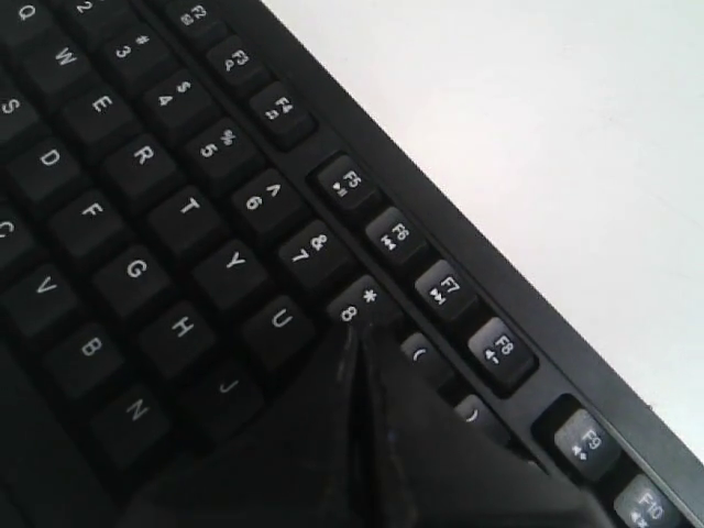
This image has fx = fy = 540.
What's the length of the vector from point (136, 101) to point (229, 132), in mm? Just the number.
27

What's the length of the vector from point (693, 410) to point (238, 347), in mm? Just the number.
127

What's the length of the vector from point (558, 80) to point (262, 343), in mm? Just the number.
132

